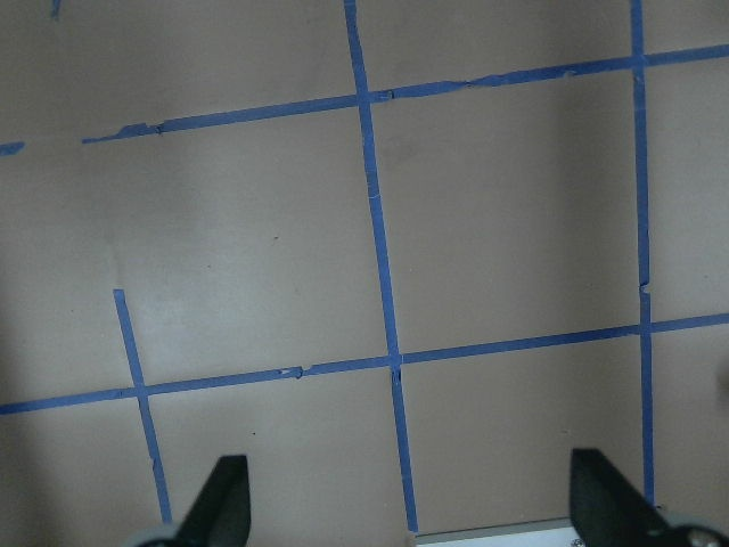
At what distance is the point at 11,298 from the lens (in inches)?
19.32

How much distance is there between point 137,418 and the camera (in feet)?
1.689

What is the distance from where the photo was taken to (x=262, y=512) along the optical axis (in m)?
0.537

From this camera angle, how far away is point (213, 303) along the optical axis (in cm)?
49.3

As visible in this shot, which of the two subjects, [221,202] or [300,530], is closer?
[221,202]

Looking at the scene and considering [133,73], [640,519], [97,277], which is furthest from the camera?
[97,277]

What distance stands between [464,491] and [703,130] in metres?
0.407

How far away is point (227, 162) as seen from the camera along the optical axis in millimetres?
468

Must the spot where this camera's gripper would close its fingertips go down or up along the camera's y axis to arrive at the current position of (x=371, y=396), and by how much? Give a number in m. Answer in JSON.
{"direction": "down", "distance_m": 0.062}

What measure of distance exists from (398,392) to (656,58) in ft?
1.239

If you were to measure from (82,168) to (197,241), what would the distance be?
0.389 ft

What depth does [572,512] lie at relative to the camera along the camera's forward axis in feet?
0.476

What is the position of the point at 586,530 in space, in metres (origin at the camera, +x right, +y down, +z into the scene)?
(0.056, 0.068, 0.136)

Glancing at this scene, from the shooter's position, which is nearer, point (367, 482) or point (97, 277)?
point (97, 277)

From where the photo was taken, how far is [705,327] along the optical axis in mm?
499

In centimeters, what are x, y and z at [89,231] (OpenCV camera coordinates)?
(-25.7, -3.5, 47.9)

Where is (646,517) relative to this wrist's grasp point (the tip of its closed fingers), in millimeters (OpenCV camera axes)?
(48, -7, -49)

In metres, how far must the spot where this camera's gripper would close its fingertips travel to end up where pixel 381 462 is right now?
0.389

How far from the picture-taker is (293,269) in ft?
1.598

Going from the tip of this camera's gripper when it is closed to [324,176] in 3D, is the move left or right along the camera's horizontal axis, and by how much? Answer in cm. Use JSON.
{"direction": "left", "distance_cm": 5.3}

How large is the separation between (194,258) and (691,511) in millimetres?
559

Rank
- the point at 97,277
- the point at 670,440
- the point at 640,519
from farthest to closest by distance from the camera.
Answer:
1. the point at 670,440
2. the point at 97,277
3. the point at 640,519

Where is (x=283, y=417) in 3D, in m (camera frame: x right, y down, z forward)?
(-0.086, 0.145, 0.516)

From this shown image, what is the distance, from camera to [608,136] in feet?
1.525

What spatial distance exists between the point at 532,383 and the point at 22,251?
49.4 cm

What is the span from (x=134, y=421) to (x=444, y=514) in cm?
32.4

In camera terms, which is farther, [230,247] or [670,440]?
[670,440]
